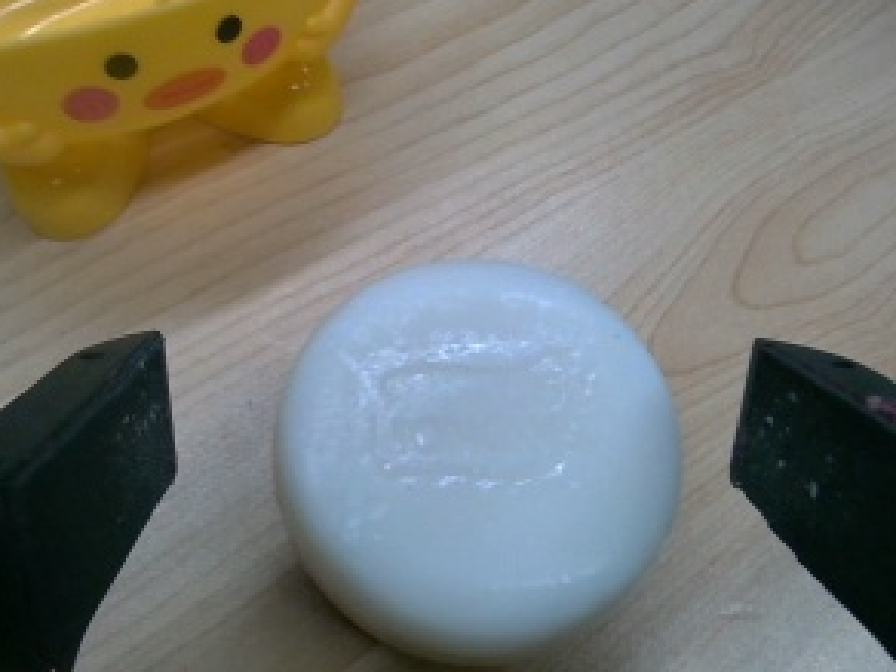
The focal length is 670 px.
Operator: What's the round white soap-like puck located at [480, 437]'s width?
A: 0.6 inches B: 0.9 inches C: 2.5 inches D: 1.5 inches
Robot: C
Operator: What's the range from the camera to the round white soap-like puck located at [480, 437]?
A: 6.1 inches B: 3.9 inches
Robot: B
Operator: Looking at this photo, what's the depth of the yellow character-shaped bowl located at [35, 59]?
A: 4.4 inches B: 8.4 inches
Robot: A
